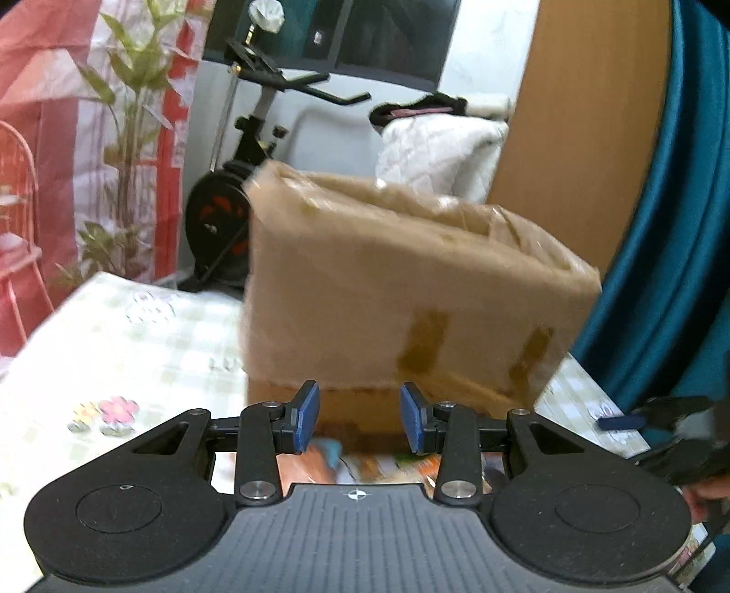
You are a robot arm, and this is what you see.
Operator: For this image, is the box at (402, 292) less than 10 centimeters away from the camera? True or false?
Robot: False
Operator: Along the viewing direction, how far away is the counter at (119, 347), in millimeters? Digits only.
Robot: 346
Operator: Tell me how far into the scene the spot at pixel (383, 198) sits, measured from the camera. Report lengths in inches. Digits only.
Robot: 15.2
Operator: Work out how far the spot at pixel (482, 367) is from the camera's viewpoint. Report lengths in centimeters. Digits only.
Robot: 26.7
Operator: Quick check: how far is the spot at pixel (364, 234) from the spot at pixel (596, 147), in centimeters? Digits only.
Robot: 63.1
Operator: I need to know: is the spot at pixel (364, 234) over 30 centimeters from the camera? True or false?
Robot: False
